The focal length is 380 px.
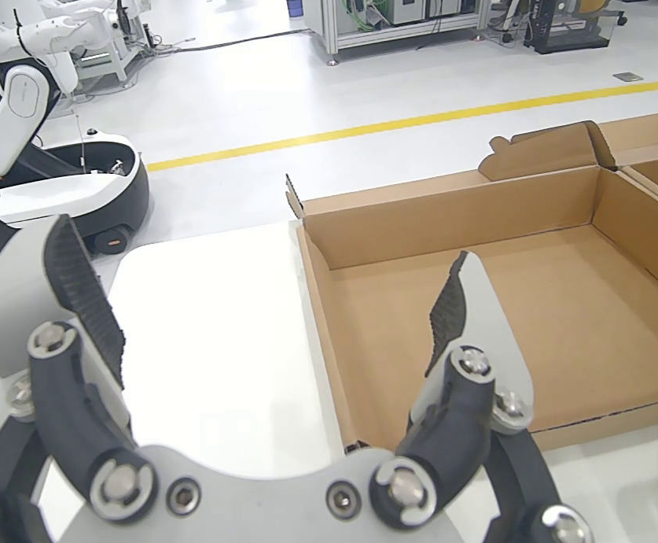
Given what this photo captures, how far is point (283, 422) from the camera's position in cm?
31.4

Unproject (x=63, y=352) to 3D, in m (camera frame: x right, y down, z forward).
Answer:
(-0.056, 0.018, 0.073)

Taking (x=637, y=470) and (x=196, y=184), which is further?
(x=196, y=184)

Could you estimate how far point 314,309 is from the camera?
295mm

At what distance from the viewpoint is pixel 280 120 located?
2162 millimetres

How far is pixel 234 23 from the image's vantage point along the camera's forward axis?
3705 millimetres

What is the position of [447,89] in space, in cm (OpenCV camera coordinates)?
(70.9, -108.3, 228.1)

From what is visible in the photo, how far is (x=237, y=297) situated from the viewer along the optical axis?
40.4cm

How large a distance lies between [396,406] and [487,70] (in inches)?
105.90

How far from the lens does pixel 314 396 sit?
332 mm

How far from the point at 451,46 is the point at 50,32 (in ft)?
8.89

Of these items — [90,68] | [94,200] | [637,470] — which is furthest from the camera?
[90,68]

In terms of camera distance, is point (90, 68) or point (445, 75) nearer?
point (445, 75)

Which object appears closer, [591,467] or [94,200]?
[591,467]

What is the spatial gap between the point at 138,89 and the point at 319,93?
1.56 metres

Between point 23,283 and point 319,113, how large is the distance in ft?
7.54

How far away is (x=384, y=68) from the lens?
2.54 meters

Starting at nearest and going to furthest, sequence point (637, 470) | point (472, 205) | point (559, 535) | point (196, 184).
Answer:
point (559, 535), point (637, 470), point (472, 205), point (196, 184)

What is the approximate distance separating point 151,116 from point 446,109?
1.89 meters

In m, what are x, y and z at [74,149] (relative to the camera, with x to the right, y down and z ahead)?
(-1.081, -0.517, 1.399)

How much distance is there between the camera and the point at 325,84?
8.052ft

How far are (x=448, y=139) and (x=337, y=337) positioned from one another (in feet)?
6.05

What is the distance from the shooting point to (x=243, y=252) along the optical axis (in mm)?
449
